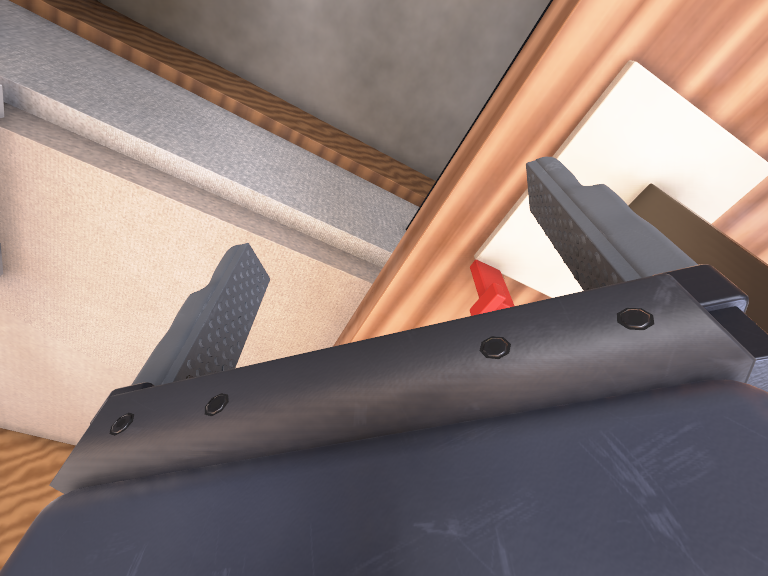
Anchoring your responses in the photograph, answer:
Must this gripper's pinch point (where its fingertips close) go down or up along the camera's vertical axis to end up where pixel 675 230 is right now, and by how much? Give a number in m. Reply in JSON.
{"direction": "up", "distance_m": 0.024}

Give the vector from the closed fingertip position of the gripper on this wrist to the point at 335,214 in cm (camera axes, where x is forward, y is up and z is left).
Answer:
(62.9, 12.5, 9.9)

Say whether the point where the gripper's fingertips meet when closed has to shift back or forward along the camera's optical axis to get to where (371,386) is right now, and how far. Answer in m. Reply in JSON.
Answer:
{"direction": "back", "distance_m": 0.091}

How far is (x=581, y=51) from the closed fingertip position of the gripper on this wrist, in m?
0.287

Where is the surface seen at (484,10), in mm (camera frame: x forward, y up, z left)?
(926, 667, -242)

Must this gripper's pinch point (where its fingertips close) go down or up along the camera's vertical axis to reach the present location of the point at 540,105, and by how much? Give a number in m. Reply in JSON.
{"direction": "up", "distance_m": 0.138}

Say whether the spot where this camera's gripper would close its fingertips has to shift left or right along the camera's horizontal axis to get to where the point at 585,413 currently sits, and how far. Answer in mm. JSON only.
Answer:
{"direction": "right", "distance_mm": 25}

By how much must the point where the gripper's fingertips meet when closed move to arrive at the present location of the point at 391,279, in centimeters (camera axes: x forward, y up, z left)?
(31.1, -1.4, -0.9)

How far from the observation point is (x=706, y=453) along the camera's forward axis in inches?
1.61

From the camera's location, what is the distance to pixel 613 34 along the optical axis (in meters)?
0.311

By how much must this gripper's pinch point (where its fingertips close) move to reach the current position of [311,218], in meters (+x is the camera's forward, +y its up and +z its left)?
(0.580, 0.108, 0.139)

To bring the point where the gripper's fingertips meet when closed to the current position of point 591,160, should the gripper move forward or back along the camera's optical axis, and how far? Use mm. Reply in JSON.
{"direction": "forward", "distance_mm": 207}

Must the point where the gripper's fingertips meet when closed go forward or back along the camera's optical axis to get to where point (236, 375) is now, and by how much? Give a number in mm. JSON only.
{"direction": "back", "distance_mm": 79}

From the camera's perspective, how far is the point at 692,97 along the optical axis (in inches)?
13.32

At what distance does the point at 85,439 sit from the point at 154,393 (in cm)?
1.4

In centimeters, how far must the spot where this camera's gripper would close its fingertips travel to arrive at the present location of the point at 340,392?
10.0

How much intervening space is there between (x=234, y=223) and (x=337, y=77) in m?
0.578

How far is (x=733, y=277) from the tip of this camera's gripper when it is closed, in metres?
0.276

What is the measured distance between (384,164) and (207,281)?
0.573 meters

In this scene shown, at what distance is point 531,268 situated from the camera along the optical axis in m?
0.435
